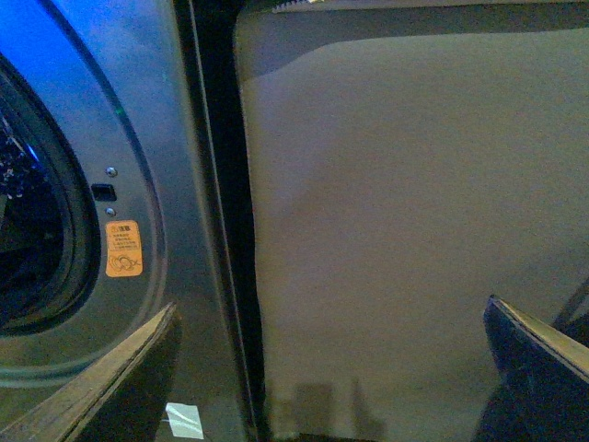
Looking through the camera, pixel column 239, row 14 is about 0.247 meters away.
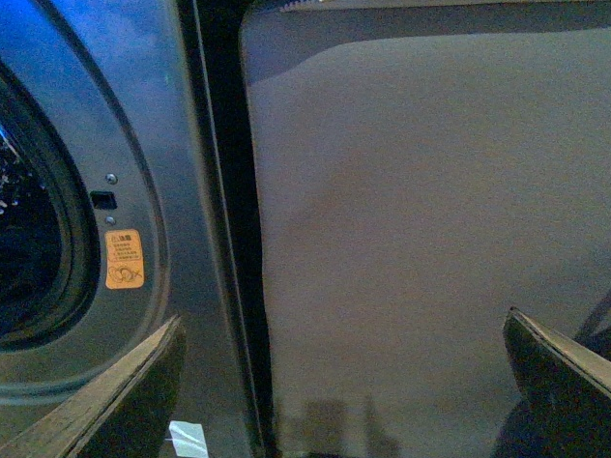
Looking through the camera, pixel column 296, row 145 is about 0.277 meters away.
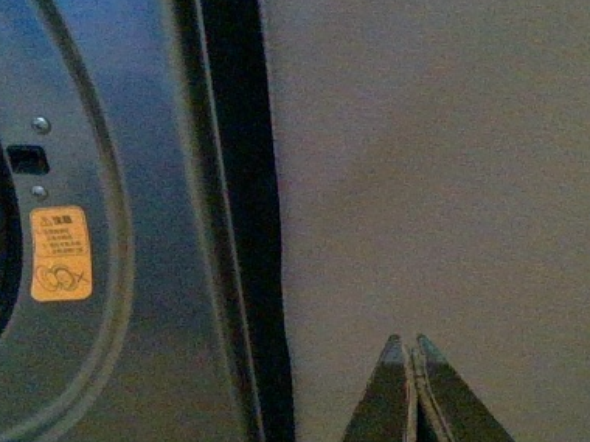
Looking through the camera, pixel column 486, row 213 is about 0.290 meters away.
